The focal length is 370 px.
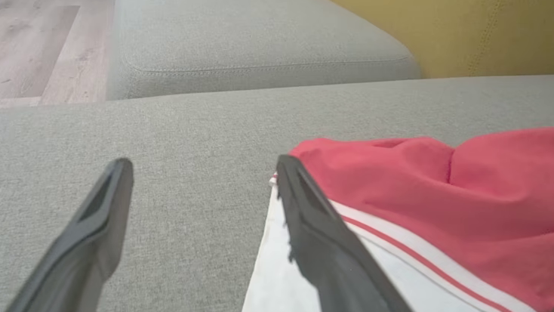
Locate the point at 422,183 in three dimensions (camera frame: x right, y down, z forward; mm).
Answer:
(84, 16, 239)

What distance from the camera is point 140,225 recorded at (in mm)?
234

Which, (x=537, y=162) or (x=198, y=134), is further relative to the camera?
(x=198, y=134)

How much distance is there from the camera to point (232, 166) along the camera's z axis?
29.5cm

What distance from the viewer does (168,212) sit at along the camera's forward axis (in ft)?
0.81

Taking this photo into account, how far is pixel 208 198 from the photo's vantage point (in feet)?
0.86

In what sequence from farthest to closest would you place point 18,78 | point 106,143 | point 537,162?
1. point 18,78
2. point 106,143
3. point 537,162

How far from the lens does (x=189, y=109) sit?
1.259 ft

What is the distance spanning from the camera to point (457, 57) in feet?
2.36

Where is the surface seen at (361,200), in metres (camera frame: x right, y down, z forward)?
(0.053, 0.028, 0.253)

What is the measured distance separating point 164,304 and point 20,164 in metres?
0.18

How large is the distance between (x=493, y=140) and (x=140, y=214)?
23.2cm

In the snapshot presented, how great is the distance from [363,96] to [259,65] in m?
0.22

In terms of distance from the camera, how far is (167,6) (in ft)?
2.46

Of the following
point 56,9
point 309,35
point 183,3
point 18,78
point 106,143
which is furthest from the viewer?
point 56,9

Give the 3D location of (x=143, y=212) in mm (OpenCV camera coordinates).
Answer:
(-91, 39, 243)

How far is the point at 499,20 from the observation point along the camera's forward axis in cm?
65.9

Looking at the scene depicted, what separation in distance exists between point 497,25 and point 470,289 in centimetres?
58.2

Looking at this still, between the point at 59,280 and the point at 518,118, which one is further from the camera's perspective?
the point at 518,118

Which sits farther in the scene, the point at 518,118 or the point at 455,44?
the point at 455,44

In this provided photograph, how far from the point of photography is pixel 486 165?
24.6 centimetres

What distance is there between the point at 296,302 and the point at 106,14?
2.12 meters

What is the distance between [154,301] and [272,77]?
0.47 metres
